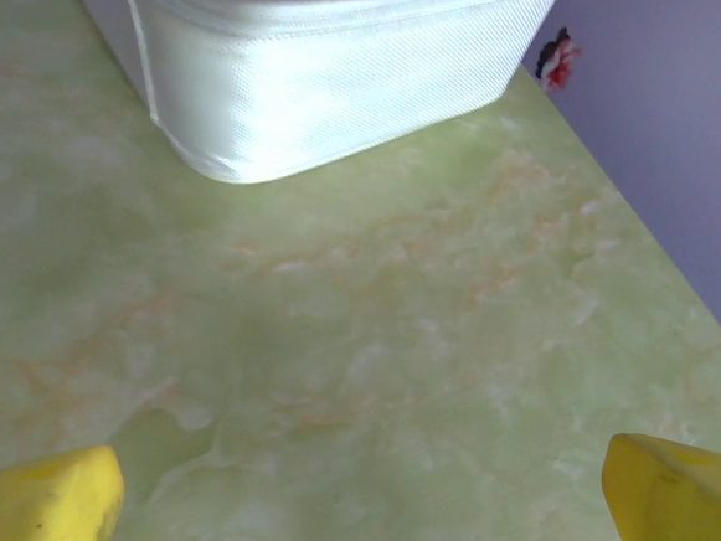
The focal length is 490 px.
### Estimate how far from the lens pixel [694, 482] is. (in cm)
~7.1 centimeters

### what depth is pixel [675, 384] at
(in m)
~0.235 meters

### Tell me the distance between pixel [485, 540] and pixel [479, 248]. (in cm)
~13.3 centimeters

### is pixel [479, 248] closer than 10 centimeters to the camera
no

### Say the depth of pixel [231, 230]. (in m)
~0.223 meters

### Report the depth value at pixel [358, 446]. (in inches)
~7.4 inches

